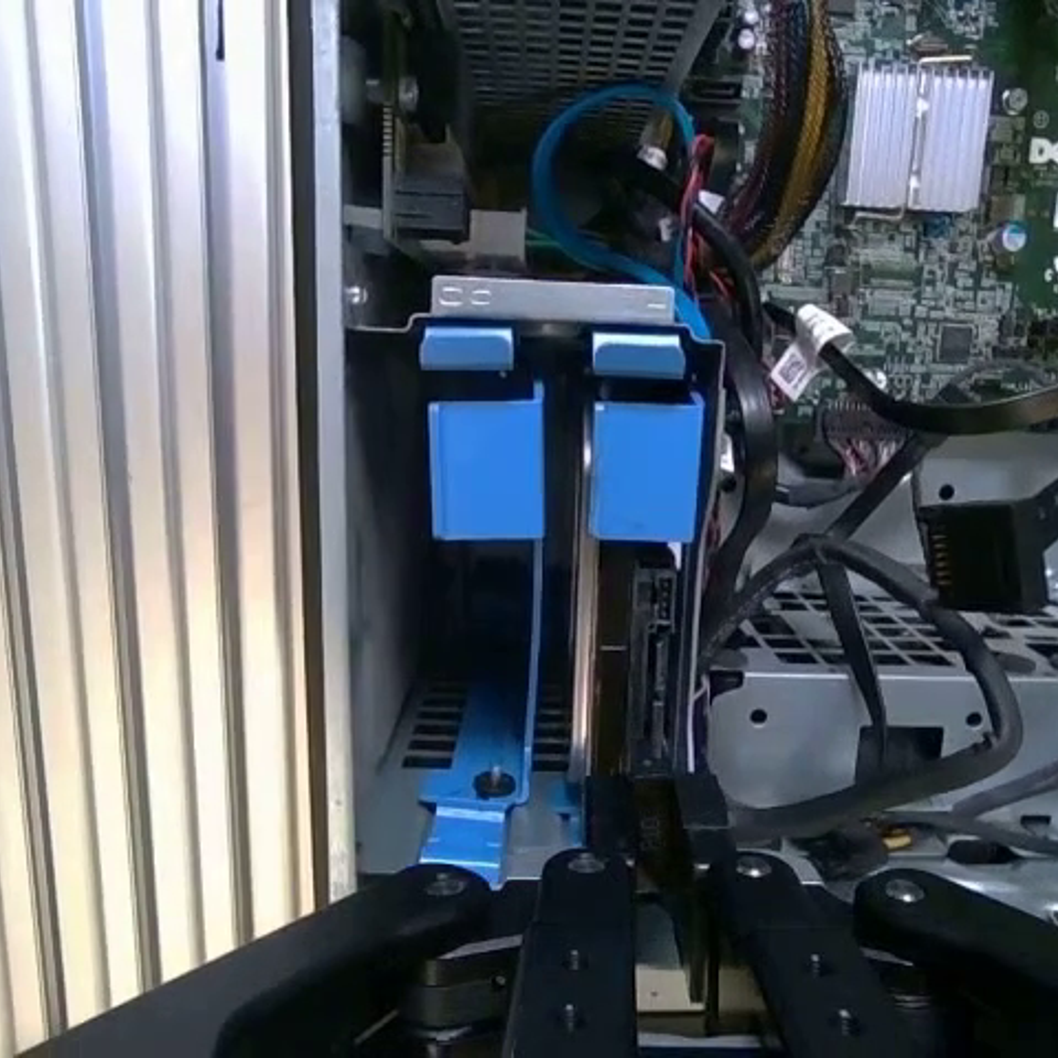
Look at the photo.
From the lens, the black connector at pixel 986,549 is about 110 mm away.
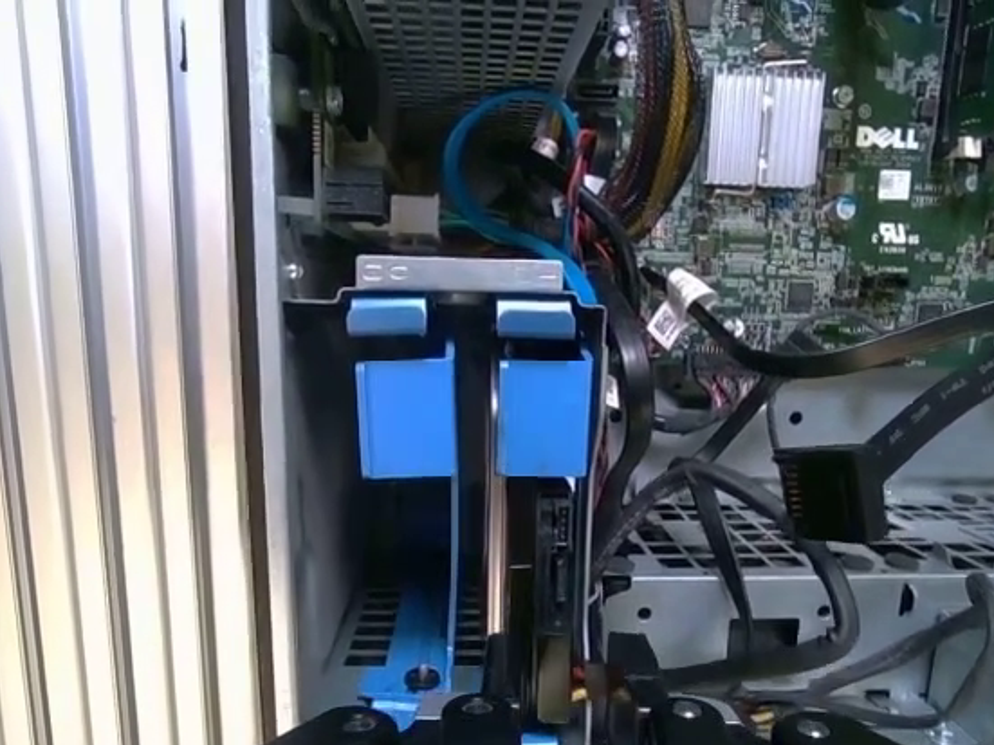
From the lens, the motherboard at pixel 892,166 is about 285 mm away.
